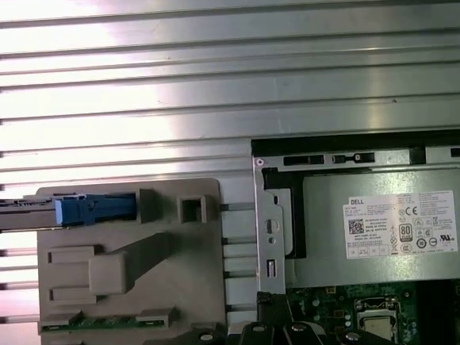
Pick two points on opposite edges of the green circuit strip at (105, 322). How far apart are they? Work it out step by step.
Real span ~ 12.7 cm
Endpoints: (48, 325), (162, 320)
Apparent span = sqrt((162 - 48)**2 + (325 - 320)**2) = 114 px
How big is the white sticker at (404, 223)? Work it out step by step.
Real span ~ 7.7 cm
Endpoints: (344, 228), (455, 220)
Apparent span = sqrt((455 - 344)**2 + (228 - 220)**2) = 111 px
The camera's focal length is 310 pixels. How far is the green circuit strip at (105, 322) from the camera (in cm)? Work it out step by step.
Distance = focal length * real span / apparent span = 310 * 12.7 / 114 = 34.5 cm
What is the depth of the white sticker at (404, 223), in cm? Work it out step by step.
Distance = focal length * real span / apparent span = 310 * 7.7 / 111 = 21.5 cm
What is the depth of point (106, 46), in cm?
38.2
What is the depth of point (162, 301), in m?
0.364
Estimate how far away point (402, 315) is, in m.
0.348
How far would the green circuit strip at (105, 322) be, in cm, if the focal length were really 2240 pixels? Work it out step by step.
Distance = focal length * real span / apparent span = 2240 * 12.7 / 114 = 249.5 cm
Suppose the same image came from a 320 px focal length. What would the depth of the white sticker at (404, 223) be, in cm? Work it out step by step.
Distance = focal length * real span / apparent span = 320 * 7.7 / 111 = 22.2 cm
